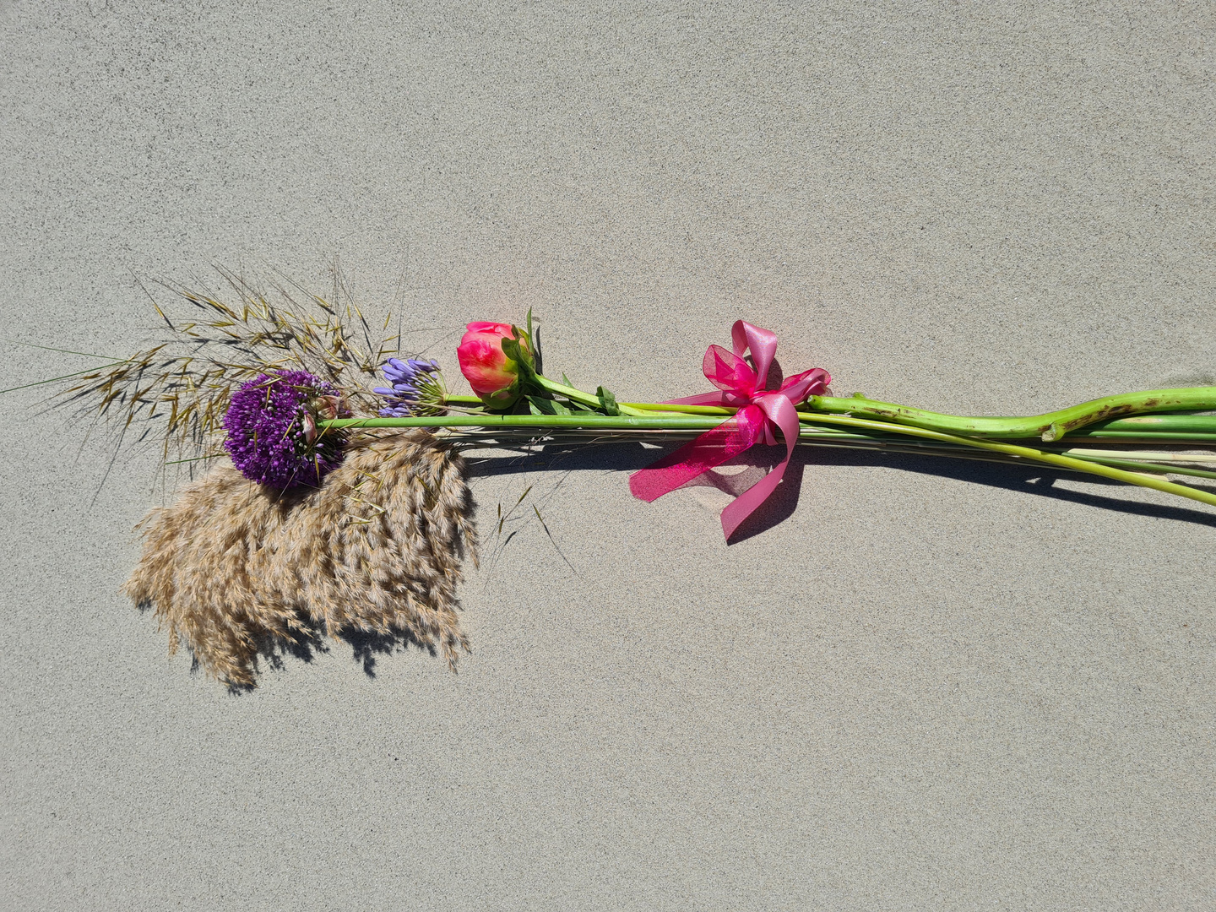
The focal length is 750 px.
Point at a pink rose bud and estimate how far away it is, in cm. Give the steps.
Pixel: (491, 364)
Opposite edges: (478, 323), (502, 408)
Span in pixels = sqrt((502 - 478)**2 + (408 - 323)**2) = 88 px
True span ~ 5.1 cm
Depth = focal length * true span / span in pixels = 750 * 5.1 / 88 = 43.5 cm
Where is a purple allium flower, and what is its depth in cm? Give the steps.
Pixel: (284, 430)
Opposite edges: (273, 373), (295, 485)
Span in pixels = sqrt((295 - 273)**2 + (485 - 373)**2) = 114 px
True span ~ 6.8 cm
Depth = focal length * true span / span in pixels = 750 * 6.8 / 114 = 44.7 cm
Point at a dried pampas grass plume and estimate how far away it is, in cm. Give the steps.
Pixel: (312, 555)
Opposite edges: (130, 596), (471, 521)
Span in pixels = sqrt((471 - 130)**2 + (596 - 521)**2) = 349 px
True span ~ 22.3 cm
Depth = focal length * true span / span in pixels = 750 * 22.3 / 349 = 47.9 cm
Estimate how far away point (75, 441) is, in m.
0.527
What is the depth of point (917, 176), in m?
0.455
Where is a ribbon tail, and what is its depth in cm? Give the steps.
Pixel: (773, 478)
Opposite edges: (729, 540), (790, 401)
Span in pixels = sqrt((790 - 729)**2 + (540 - 401)**2) = 152 px
True span ~ 9.0 cm
Depth = focal length * true span / span in pixels = 750 * 9.0 / 152 = 44.4 cm
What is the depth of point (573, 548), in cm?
48.7
